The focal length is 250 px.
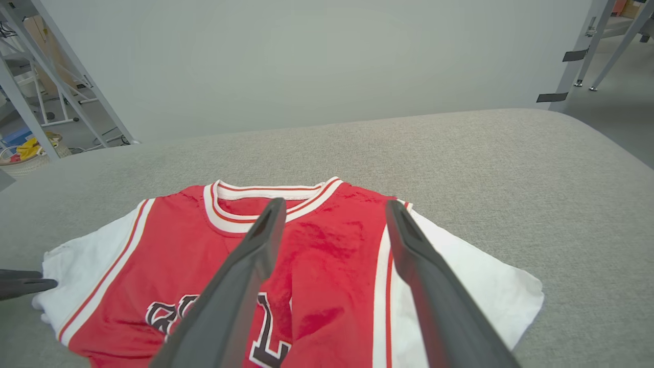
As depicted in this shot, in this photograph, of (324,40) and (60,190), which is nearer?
(60,190)

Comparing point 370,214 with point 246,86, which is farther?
point 246,86

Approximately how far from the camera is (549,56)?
20.27 inches

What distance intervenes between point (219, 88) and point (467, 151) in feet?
1.944

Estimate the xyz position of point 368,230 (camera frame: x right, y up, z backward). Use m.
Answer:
(0.038, -0.043, -0.227)

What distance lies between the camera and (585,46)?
1.618 feet

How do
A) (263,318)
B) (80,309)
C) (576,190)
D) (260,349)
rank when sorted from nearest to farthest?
(260,349) → (263,318) → (80,309) → (576,190)

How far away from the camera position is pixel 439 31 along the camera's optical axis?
0.510 m

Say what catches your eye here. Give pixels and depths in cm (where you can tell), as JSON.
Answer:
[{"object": "basket", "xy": [30, 154]}, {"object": "pale wall panel", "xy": [306, 62], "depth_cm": 57.6}, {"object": "red chest", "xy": [169, 240], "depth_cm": 25.8}]

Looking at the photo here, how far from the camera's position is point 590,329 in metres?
0.163

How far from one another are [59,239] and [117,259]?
12.4 centimetres

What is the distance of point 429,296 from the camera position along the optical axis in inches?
2.65

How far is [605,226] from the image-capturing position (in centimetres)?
21.7

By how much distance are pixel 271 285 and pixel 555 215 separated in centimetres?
27.0

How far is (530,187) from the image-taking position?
0.262m

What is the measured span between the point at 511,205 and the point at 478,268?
0.089 m

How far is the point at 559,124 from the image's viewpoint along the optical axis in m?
0.360

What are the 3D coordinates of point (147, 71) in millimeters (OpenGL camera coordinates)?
(-457, 285, -629)
